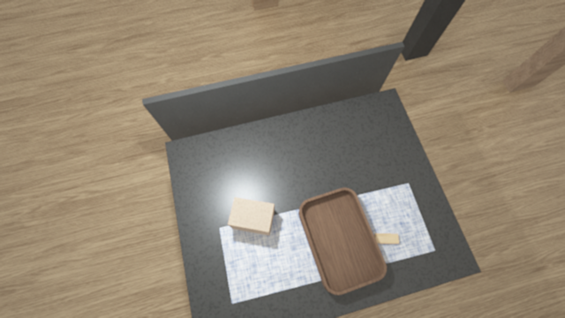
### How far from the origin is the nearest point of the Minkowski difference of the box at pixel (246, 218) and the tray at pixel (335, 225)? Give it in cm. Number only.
7.2

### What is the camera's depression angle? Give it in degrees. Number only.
70

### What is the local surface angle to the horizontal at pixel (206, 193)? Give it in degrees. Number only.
0

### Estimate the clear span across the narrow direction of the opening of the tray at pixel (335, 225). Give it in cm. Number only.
16.5

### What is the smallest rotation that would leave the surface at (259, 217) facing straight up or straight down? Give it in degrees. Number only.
0

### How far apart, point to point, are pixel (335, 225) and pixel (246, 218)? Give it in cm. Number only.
26.7

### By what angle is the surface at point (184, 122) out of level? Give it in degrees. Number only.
90

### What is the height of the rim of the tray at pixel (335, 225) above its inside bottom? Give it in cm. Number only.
3.2

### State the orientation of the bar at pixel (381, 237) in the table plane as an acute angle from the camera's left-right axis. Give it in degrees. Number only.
0

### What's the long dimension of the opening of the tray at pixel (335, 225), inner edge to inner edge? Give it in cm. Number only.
25.5

